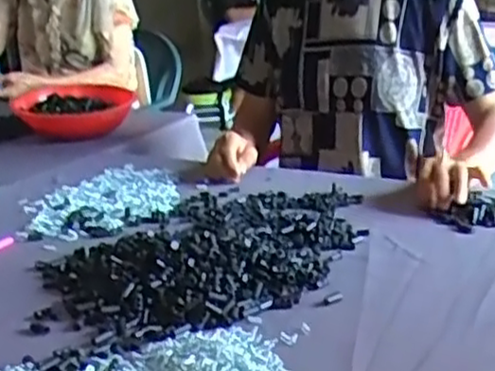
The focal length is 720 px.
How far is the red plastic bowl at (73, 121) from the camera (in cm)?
139.3
